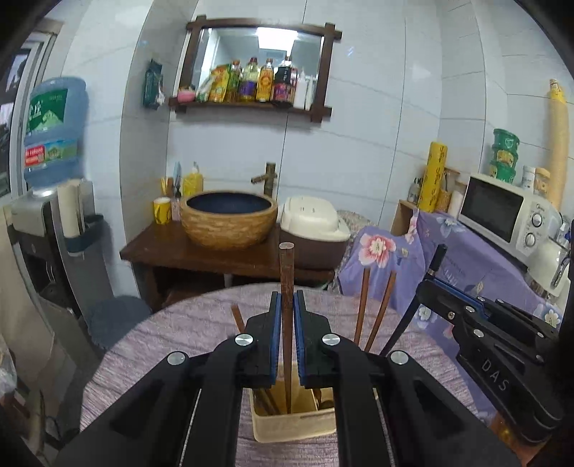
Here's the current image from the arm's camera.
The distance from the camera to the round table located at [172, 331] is 402 millimetres.
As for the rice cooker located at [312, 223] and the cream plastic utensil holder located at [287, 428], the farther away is the rice cooker.
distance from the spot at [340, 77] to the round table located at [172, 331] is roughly 1212 millimetres
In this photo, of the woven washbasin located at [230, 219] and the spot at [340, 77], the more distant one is the spot at [340, 77].
